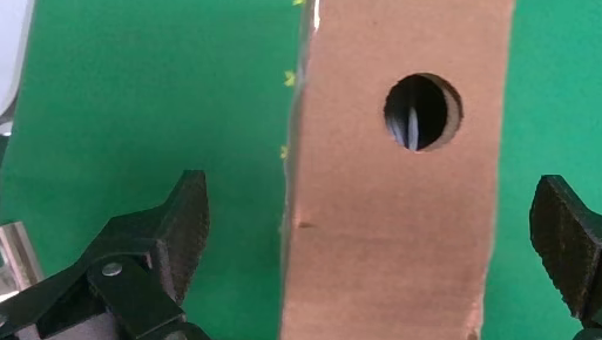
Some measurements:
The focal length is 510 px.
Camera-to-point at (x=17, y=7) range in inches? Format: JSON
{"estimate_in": 15.9}
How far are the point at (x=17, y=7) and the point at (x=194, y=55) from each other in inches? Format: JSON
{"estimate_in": 5.7}
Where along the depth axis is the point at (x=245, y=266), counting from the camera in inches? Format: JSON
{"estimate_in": 15.4}
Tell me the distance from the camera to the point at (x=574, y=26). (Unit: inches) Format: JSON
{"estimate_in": 14.1}
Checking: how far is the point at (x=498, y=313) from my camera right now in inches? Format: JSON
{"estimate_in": 14.7}
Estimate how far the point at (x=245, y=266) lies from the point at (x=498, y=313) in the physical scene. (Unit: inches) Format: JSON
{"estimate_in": 7.6}
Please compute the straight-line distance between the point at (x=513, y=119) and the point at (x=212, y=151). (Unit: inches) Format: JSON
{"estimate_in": 8.8}
